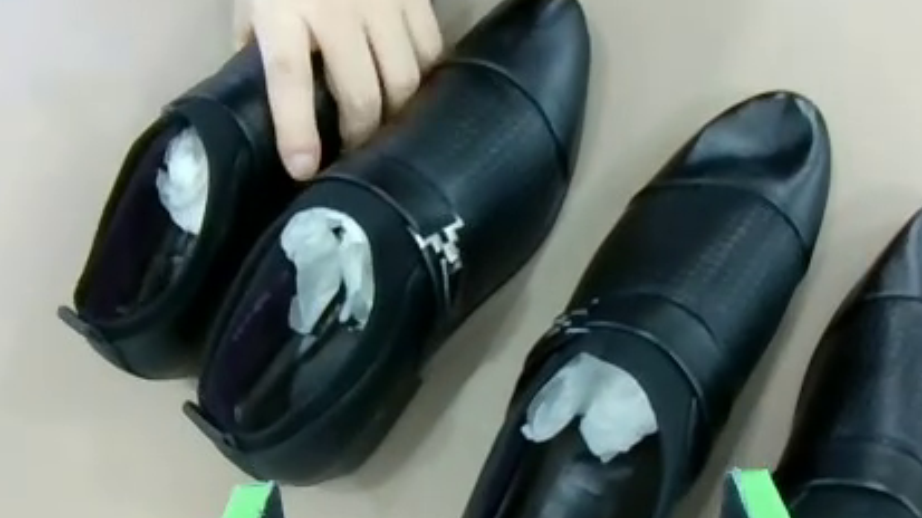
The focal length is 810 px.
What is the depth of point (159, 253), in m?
0.349
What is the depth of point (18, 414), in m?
0.434
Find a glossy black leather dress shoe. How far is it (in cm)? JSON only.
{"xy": [682, 298], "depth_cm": 29.6}
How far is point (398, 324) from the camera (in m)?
0.317
